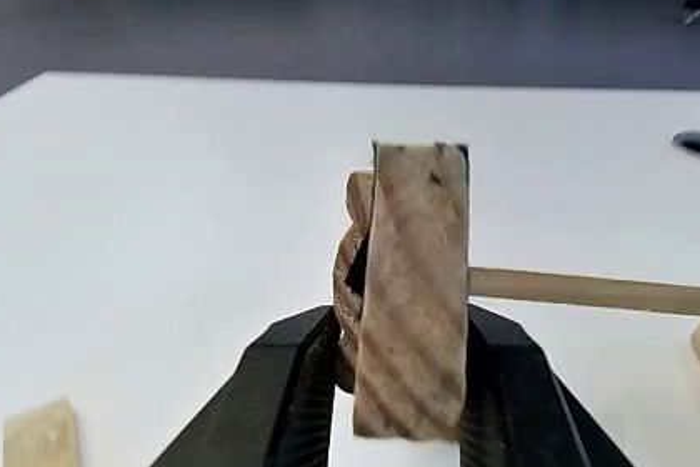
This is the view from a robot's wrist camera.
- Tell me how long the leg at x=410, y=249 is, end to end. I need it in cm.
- ~4.7 cm
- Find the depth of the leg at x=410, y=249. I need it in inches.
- ~3.0 in
